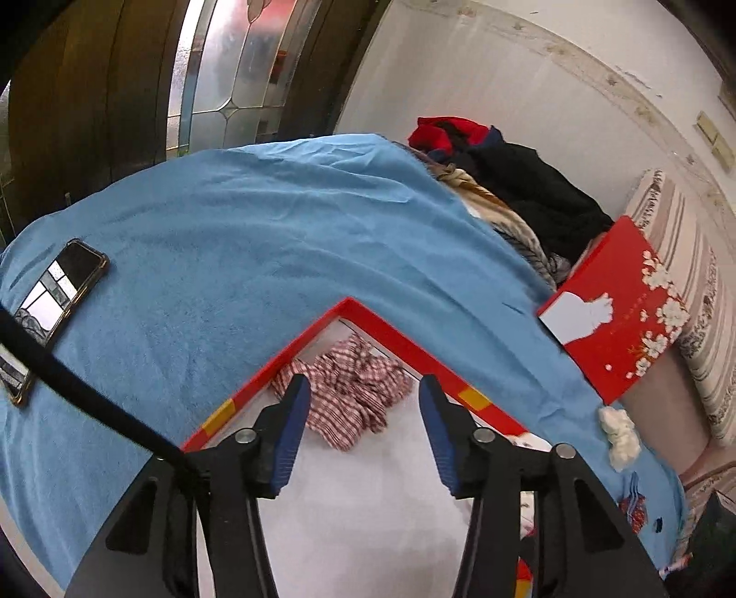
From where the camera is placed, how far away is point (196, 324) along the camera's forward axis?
18.7 cm

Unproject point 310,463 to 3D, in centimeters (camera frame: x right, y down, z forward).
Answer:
(-3.6, 10.0, 15.9)

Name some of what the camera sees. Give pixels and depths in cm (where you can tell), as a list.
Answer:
- black cable (83,400)
- plaid scrunchie (350,391): 17.1 cm
- red box (396,331): 22.2 cm
- phone (55,295)

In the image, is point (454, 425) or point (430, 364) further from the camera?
point (430, 364)

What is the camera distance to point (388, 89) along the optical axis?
754 millimetres

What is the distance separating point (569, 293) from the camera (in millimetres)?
354

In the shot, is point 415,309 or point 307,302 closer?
point 307,302

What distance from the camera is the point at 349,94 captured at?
0.75 metres

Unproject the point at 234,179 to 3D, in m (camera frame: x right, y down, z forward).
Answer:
(-0.167, -0.164, 0.306)

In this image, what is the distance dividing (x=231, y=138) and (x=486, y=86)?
75.0 centimetres

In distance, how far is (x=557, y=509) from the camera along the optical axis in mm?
45

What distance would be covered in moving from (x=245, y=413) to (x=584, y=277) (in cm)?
46.3

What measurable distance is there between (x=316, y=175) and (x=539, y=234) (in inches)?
17.26

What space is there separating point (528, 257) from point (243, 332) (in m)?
0.49

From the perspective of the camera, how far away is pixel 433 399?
0.10 metres

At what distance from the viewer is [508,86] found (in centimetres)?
53.5

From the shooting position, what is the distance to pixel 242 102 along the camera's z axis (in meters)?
0.56
